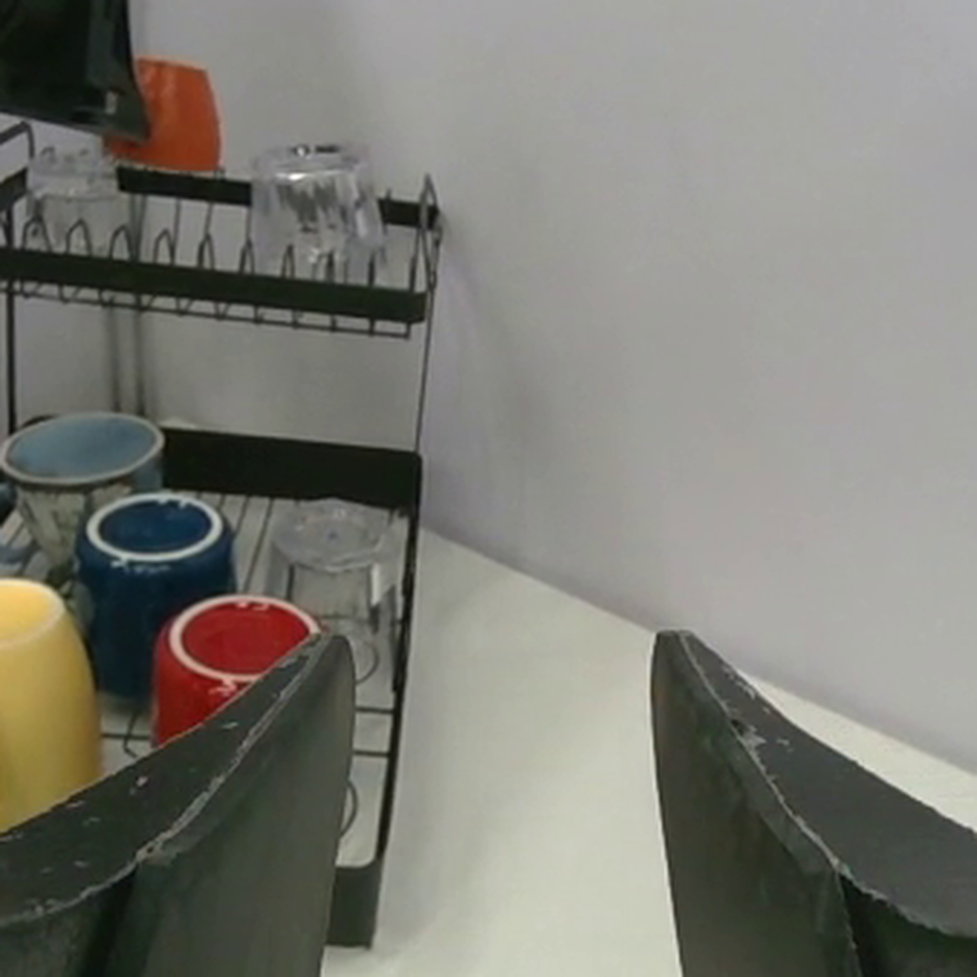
What's the fingertip-to-target distance if the target is the red mug near (224, 640), in centimeters?
Distance is 41.2 cm.

how far from the yellow mug near (4, 709) are the gripper tips right now
Measure in centimeters.
Distance is 40.5 cm.

